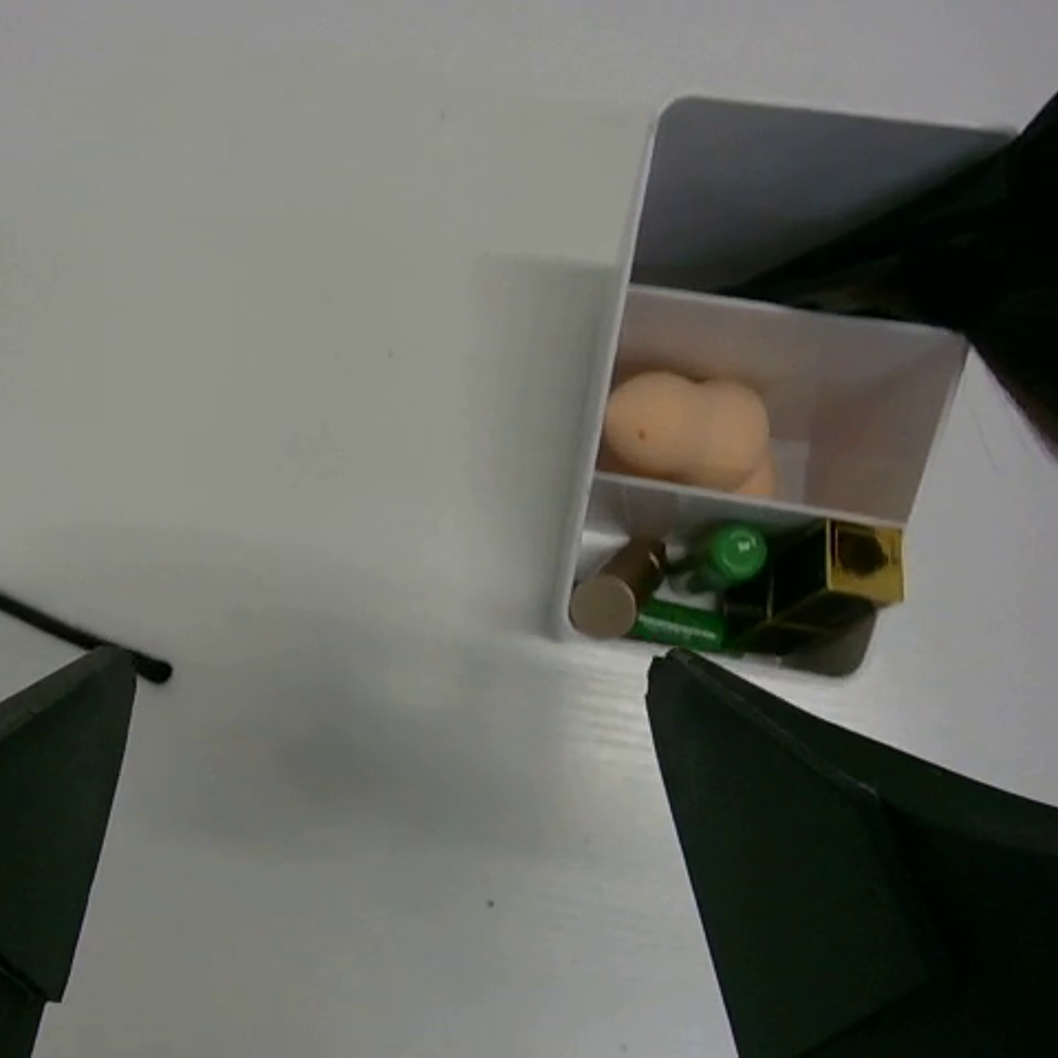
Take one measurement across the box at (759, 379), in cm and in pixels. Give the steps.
Real size ≈ 9.9 cm
Opposite edges: (599, 348), (945, 416)
Size in pixels = √((945 − 599)² + (416 − 348)²) = 353 px
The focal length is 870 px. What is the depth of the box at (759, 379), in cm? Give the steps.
Distance = focal length × real size / size in pixels = 870 × 9.9 / 353 = 24.4 cm
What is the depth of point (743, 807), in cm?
10.8
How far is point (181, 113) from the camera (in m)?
0.40
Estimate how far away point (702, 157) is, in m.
0.25
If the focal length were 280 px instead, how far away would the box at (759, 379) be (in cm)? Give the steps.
Distance = focal length × real size / size in pixels = 280 × 9.9 / 353 = 7.9 cm
